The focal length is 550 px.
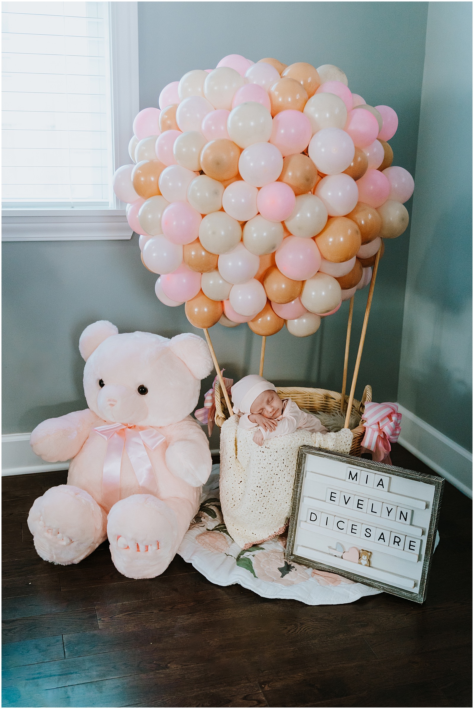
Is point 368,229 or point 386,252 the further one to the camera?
point 386,252

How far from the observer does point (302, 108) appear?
1.29 m

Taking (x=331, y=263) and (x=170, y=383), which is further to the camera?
(x=170, y=383)

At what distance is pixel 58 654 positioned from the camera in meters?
1.26

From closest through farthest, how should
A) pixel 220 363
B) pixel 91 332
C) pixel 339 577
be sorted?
pixel 339 577, pixel 91 332, pixel 220 363

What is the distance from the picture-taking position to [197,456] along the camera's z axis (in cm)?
162

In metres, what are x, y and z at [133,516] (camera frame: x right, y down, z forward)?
(-0.27, 0.42, 1.43)

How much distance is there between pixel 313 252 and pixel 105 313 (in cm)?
99

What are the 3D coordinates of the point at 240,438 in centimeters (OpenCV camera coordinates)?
(1, 24, 158)

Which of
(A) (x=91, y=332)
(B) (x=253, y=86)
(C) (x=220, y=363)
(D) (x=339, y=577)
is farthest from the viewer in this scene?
(C) (x=220, y=363)

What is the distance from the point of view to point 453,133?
6.56 ft

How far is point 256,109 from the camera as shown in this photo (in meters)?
1.20

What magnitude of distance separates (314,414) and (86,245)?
1015mm

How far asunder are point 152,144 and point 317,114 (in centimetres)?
42

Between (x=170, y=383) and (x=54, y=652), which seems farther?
(x=170, y=383)

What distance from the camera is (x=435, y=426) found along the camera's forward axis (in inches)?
85.6

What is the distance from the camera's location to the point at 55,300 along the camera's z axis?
1969 mm

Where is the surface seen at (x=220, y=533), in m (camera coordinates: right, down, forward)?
(-0.05, 0.56, 1.70)

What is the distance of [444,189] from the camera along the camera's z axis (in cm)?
206

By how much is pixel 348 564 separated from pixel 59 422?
3.19 feet

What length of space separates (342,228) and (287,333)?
93 cm

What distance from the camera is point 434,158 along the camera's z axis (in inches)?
83.4

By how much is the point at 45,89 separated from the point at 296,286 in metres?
1.17
